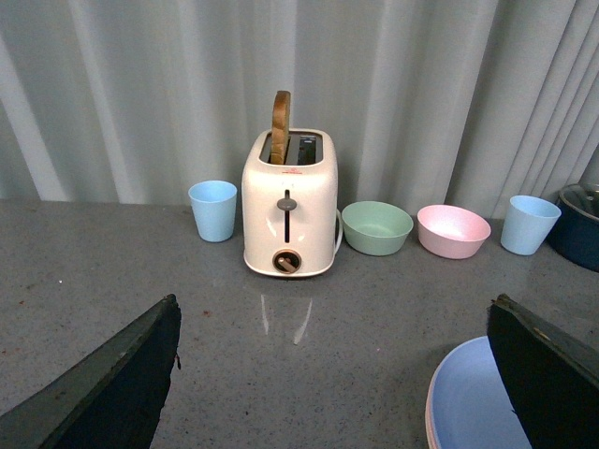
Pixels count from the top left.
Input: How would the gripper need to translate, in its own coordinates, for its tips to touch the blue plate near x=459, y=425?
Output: Right: 14.4 centimeters; down: 26.8 centimeters; forward: 13.5 centimeters.
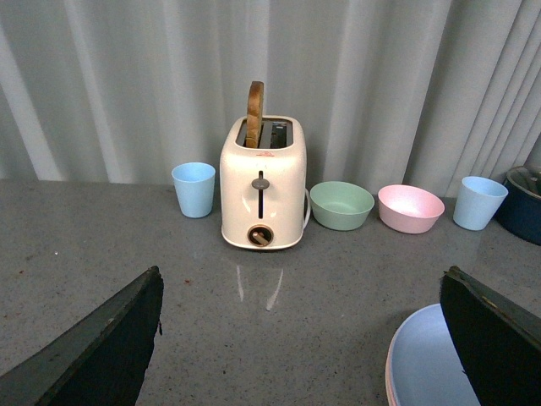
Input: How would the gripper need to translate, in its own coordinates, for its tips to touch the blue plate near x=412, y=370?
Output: Right: 14.5 centimeters; down: 26.4 centimeters; forward: 14.9 centimeters.
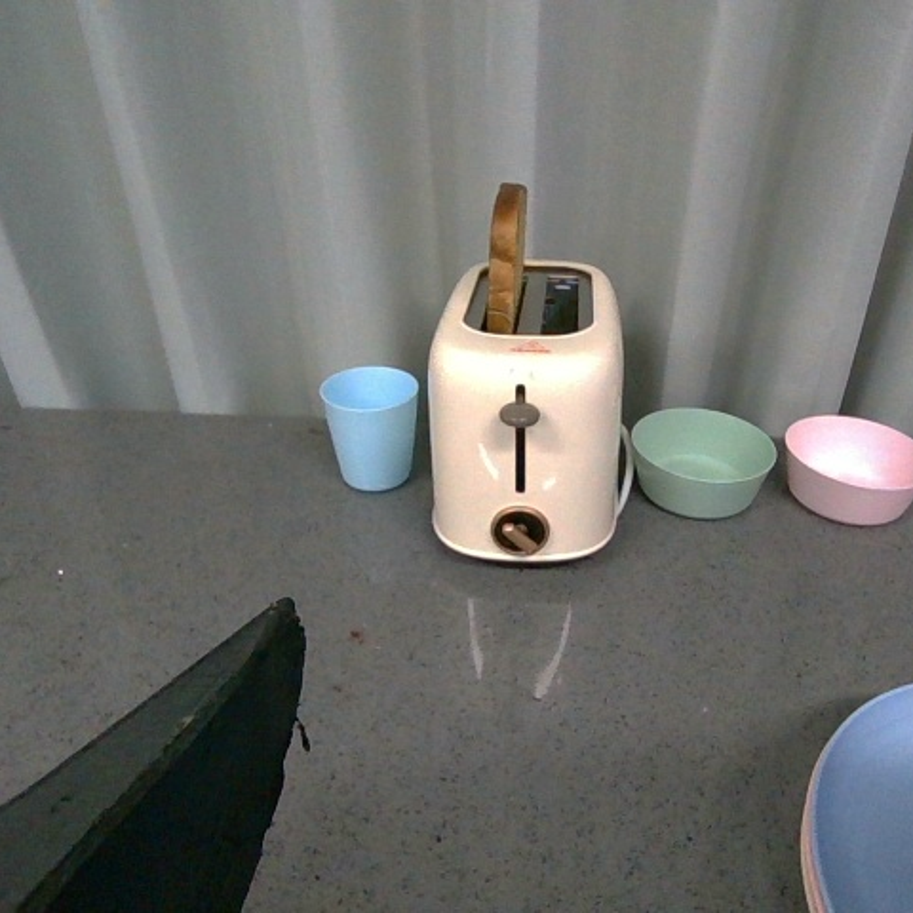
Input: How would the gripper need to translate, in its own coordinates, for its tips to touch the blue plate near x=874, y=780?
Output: Right: 15.9 centimeters; down: 26.0 centimeters; forward: 17.5 centimeters.
